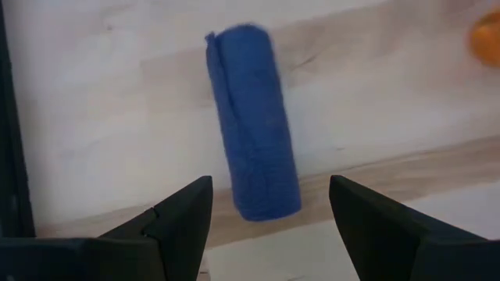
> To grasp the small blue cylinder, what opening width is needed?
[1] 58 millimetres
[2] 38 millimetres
[2]
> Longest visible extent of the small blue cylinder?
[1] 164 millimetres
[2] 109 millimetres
[2]
